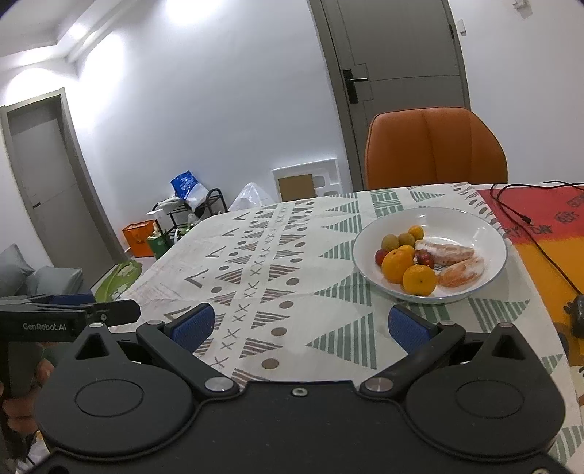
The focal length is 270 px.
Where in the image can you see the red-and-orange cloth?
(540, 212)

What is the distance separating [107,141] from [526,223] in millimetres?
2941

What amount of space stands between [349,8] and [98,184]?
2711 mm

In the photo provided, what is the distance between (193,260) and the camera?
1.700ft

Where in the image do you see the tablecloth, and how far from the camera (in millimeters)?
[284, 263], 421 millimeters

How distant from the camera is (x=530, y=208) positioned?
0.388 m

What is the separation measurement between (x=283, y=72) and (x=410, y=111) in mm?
1114

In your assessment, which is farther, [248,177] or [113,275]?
[113,275]

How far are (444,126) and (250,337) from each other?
822 millimetres

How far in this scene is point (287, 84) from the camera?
61.62 inches

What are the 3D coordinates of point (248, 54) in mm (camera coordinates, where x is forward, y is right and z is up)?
(1487, -348, 1247)

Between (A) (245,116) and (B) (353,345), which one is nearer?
(B) (353,345)

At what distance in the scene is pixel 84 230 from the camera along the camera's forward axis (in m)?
2.113

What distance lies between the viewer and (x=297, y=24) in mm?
1330

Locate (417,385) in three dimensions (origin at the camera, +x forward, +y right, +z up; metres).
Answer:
(0.053, 0.028, -0.034)

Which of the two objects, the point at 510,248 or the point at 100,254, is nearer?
the point at 510,248

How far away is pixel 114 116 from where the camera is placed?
186.1cm

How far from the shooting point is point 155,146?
6.439ft

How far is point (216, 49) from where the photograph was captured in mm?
1494
